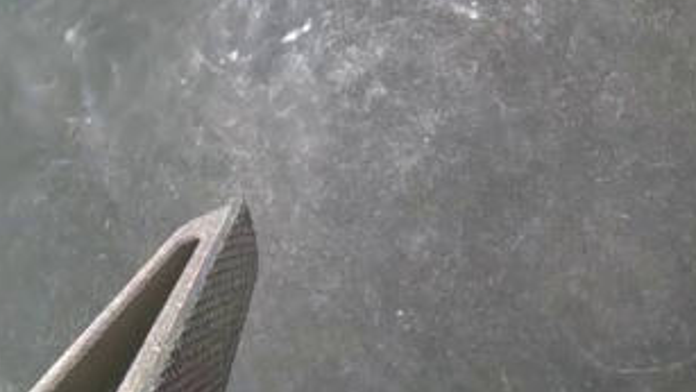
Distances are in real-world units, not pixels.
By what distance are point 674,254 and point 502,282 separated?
4.7 centimetres

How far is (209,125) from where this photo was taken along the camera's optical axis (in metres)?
0.27

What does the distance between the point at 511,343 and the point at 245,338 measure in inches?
3.47

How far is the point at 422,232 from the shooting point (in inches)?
8.53

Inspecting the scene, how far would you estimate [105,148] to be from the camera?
0.944 feet

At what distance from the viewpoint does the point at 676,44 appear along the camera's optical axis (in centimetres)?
19.1

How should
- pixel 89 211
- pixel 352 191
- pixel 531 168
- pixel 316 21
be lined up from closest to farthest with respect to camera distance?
pixel 531 168
pixel 352 191
pixel 316 21
pixel 89 211

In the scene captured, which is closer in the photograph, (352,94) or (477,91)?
(477,91)

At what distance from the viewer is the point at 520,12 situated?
0.710 feet

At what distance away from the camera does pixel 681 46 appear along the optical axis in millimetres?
191

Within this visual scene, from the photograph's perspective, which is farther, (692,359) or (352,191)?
(352,191)

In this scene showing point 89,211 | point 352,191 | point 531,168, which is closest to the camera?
point 531,168

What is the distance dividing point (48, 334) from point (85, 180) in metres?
0.06

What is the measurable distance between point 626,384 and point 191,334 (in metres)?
0.12

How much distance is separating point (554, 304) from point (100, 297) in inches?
6.42

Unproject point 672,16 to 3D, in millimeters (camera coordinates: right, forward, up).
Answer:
(88, 193, 49)

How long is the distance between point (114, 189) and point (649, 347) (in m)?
0.19

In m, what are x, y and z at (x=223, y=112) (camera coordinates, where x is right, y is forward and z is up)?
(-0.041, 0.264, 0.028)

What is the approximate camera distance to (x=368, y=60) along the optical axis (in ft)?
0.78

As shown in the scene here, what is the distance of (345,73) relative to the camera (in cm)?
24.2

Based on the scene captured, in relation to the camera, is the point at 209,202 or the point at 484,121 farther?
the point at 209,202

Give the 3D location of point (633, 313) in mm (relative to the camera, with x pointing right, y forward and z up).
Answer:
(74, 182, -30)

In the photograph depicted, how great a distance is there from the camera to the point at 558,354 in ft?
0.62
